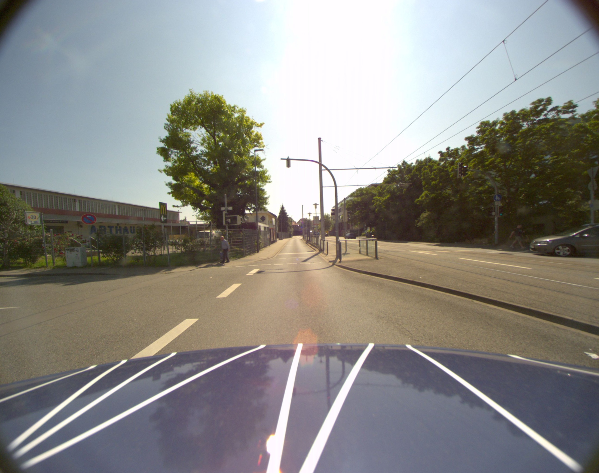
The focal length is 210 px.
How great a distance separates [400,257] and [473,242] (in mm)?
13399

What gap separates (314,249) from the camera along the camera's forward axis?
21.6 m

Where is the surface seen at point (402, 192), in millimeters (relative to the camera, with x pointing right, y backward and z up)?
(16196, -33344, 7285)

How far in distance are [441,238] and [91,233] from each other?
4910cm

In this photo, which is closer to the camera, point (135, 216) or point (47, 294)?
point (47, 294)

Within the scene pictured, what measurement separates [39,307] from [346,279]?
900 cm

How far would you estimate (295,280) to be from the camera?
7702 millimetres

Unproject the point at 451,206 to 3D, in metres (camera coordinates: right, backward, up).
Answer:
(17.38, -24.30, 3.74)

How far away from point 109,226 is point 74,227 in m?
5.27

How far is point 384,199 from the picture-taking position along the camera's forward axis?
3450cm

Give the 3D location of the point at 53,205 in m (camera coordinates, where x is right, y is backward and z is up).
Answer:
(-32.48, -27.62, 4.33)

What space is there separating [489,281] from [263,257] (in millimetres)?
12813

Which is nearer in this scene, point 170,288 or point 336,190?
point 170,288

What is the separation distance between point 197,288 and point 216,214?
49.8 ft

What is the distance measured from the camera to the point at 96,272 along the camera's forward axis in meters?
10.7

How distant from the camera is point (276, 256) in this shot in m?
17.1

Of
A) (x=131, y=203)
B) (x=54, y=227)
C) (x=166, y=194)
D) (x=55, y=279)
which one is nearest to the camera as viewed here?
(x=55, y=279)

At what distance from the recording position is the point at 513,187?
724 inches

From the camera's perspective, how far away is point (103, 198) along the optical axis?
34.1 m

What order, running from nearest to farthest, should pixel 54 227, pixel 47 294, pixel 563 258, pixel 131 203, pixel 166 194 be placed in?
1. pixel 47 294
2. pixel 563 258
3. pixel 166 194
4. pixel 54 227
5. pixel 131 203

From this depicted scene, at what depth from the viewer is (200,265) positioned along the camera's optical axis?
12.5 meters

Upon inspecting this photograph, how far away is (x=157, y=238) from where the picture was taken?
39.9ft

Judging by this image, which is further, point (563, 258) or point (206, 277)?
point (563, 258)
